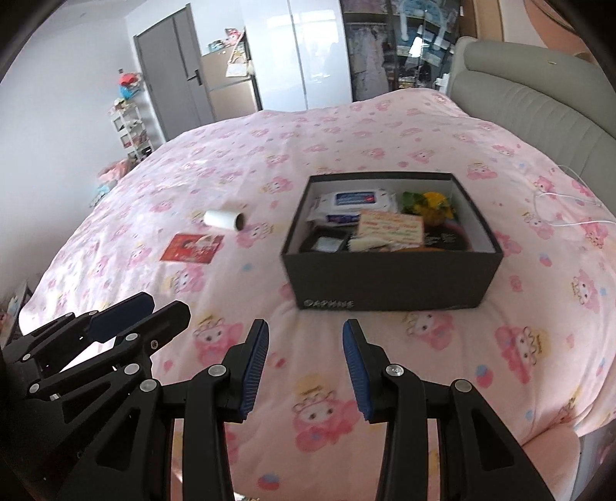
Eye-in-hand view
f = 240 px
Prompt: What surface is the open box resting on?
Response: A bed with a pink patterned cover

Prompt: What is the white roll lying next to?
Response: The white roll is next to a flat red card.

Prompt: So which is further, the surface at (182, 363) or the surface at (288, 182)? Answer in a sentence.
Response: The surface at (288, 182) is more distant.

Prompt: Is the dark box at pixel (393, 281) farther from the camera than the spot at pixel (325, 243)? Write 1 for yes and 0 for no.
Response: 0

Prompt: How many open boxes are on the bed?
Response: One

